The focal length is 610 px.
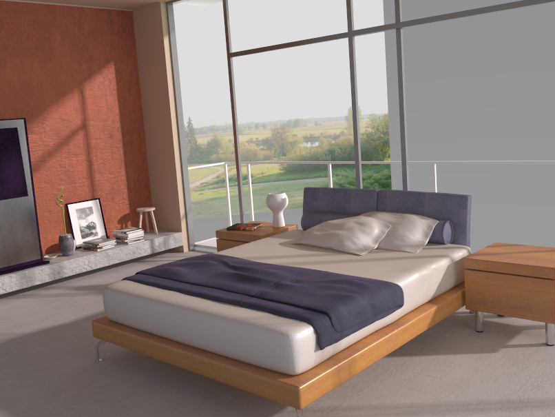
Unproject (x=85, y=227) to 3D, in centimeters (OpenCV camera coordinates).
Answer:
(-234, 23, 739)

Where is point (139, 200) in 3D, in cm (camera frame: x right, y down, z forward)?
(-183, -10, 804)

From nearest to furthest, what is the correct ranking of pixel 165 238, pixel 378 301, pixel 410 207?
pixel 378 301
pixel 410 207
pixel 165 238

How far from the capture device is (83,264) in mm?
6823

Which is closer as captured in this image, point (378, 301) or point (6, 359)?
point (378, 301)

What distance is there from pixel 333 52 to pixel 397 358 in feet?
72.1

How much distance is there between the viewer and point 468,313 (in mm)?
4948

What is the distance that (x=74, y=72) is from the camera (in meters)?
7.24

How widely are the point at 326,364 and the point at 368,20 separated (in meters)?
23.3

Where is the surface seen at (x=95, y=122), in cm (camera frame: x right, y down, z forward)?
(-226, -107, 749)

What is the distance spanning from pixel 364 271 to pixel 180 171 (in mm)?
4104

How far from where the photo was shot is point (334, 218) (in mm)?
5542

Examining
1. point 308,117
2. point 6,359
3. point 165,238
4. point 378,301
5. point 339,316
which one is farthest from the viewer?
point 308,117

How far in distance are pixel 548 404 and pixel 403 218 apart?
194cm

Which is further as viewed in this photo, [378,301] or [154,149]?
[154,149]

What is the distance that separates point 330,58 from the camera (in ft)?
81.5

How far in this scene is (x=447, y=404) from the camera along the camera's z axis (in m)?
3.52

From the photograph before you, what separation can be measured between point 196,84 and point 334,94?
18.5 ft

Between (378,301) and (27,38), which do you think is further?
(27,38)

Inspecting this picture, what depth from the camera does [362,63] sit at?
25.1 meters

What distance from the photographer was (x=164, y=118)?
7734 mm

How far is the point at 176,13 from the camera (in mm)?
23618

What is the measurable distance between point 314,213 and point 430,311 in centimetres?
182
